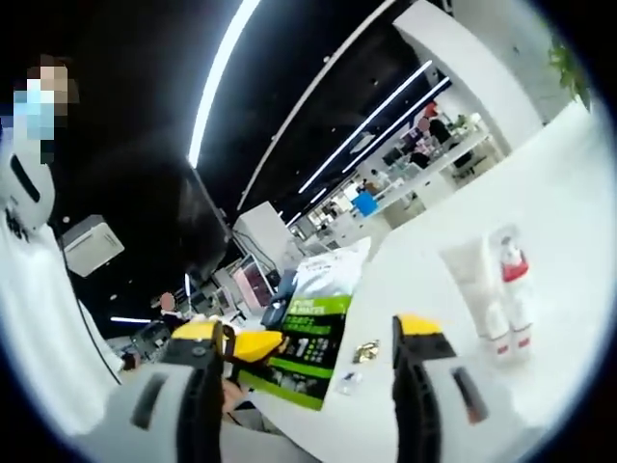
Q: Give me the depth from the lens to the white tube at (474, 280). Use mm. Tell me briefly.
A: Close to 157 millimeters.
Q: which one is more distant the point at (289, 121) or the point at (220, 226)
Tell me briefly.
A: the point at (289, 121)
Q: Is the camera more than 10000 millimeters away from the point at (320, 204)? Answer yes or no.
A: No.
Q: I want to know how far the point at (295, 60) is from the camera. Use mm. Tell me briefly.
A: Estimated at 1716 millimeters.
